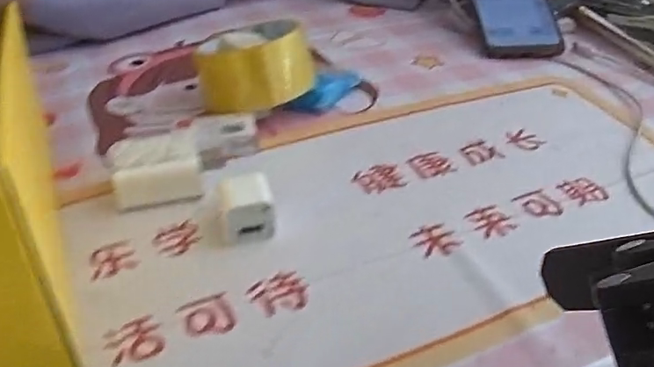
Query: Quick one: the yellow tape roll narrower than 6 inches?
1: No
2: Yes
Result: 2
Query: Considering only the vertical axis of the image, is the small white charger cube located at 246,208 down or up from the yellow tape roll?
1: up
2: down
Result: 2
